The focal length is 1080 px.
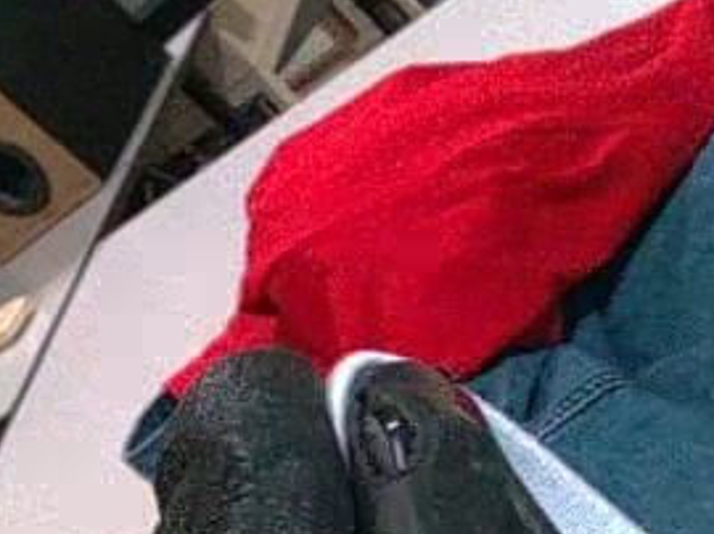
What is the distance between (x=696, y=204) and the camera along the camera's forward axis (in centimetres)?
42.8

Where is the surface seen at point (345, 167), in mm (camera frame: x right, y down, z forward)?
(-6, -44, 482)

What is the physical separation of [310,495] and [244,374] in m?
0.019

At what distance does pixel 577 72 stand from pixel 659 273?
98 millimetres

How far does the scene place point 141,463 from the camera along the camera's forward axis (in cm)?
50.8

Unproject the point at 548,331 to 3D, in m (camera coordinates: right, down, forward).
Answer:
(0.075, 0.026, 0.435)

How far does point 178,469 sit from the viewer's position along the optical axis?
0.080 meters

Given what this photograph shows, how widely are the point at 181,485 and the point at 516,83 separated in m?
0.418

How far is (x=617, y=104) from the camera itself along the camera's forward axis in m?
0.456

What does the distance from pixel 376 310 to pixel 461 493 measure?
37.1 cm

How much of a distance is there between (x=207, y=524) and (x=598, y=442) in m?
0.314

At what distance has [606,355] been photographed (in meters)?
0.429

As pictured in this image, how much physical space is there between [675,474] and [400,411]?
0.283 meters

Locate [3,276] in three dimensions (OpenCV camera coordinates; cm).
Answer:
(-43.6, 1.1, 128.0)

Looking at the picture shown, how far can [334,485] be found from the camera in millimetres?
74

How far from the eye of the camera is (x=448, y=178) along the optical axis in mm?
452

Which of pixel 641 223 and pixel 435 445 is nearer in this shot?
pixel 435 445

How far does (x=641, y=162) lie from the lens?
445mm

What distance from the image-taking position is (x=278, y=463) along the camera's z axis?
0.073 meters
